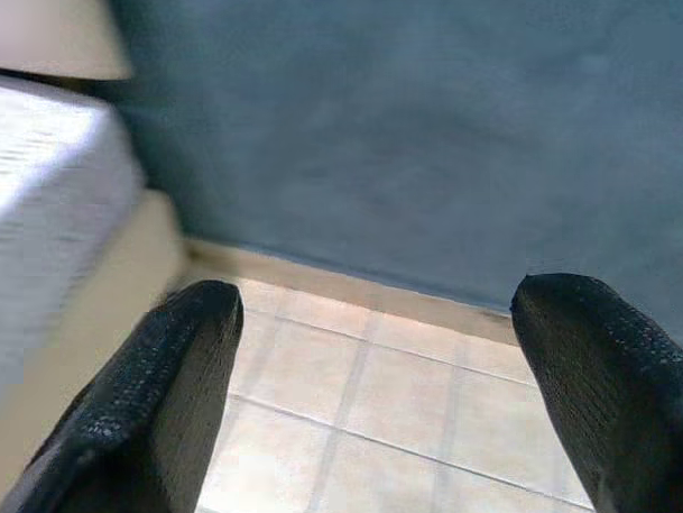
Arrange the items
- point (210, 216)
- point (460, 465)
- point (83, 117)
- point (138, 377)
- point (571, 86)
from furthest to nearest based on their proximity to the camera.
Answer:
point (210, 216) → point (460, 465) → point (83, 117) → point (571, 86) → point (138, 377)

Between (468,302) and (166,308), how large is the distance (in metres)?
0.83

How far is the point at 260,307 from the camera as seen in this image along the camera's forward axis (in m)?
0.93

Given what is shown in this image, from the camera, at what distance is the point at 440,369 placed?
2.788ft

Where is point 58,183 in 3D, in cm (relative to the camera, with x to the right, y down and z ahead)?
(-35.5, -9.2, 57.9)

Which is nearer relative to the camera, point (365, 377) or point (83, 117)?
point (83, 117)

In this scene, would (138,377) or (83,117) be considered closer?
(138,377)

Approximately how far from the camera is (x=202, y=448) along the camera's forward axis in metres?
0.08

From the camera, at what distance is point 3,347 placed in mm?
540

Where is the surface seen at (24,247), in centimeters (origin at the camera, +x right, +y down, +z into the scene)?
(-37.2, -1.1, 54.0)

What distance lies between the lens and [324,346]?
879 mm

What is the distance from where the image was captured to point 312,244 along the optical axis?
0.86 metres

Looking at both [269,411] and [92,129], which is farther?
[269,411]

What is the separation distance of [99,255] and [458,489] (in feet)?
2.16

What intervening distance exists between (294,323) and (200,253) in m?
0.25

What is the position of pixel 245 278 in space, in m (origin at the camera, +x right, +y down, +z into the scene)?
(-0.203, 0.047, 0.969)

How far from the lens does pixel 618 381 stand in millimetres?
64

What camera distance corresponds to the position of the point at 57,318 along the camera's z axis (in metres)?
0.61

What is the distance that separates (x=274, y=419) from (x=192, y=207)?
1.369 ft

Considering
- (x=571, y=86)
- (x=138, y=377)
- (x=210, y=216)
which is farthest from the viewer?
(x=210, y=216)

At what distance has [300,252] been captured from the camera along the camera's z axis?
882 mm

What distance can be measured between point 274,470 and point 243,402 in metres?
0.13

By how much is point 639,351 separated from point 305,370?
0.82 m
